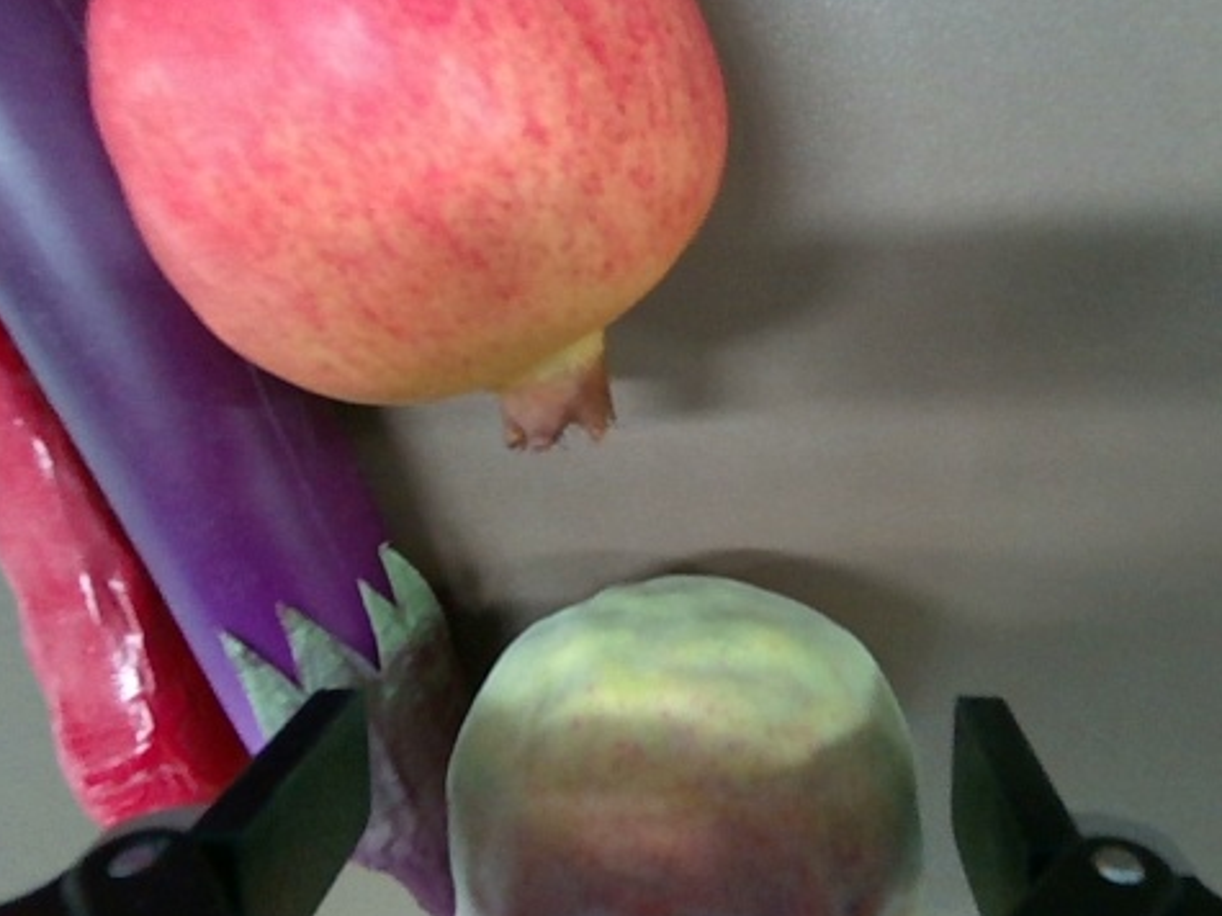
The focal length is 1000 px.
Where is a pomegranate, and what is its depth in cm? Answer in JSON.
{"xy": [405, 75], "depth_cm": 9.7}
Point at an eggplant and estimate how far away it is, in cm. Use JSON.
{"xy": [227, 469], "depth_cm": 15.5}
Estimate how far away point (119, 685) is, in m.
0.179
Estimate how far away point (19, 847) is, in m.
0.228
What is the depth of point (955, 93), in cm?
15.7
